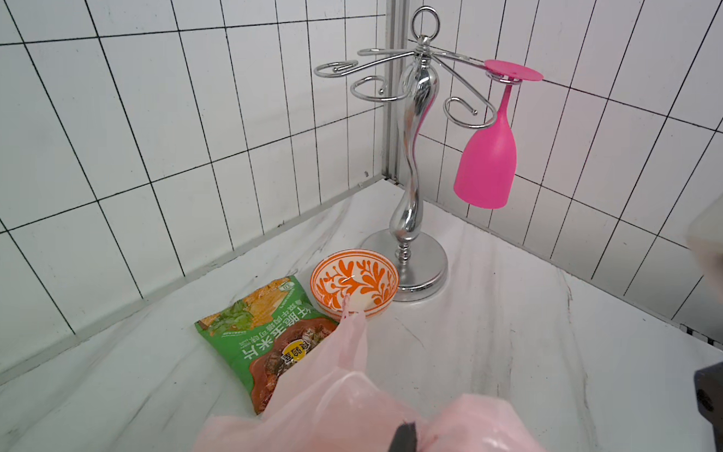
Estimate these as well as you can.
Tell me whether the spot at pixel column 593, row 278 is closer to the camera than the spot at pixel column 617, row 120. True or false?
False.
Depth to the spot at pixel column 49, row 259, please. Measure in cm.
Around 48.7 cm.
Quick one: the spot at pixel column 465, row 233 or the spot at pixel column 583, row 21, which is farther out from the camera?
The spot at pixel column 465, row 233.
